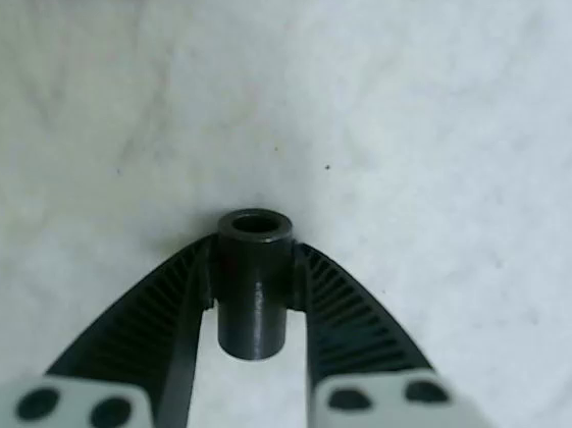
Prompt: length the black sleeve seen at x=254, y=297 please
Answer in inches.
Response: Estimated 1.5in.

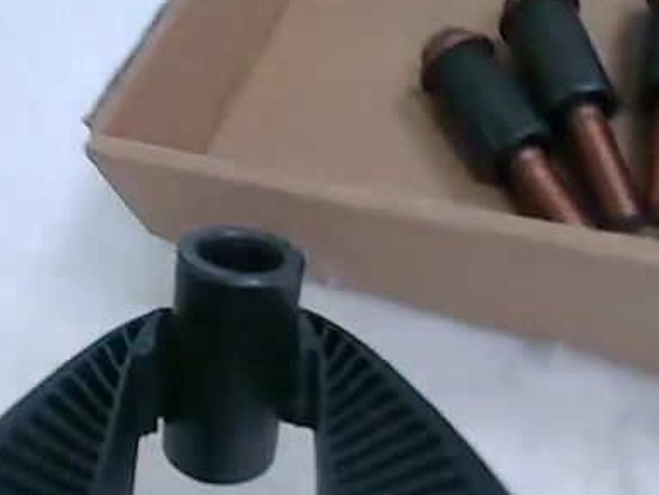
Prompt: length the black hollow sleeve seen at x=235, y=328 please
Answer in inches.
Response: Estimated 1.6in.

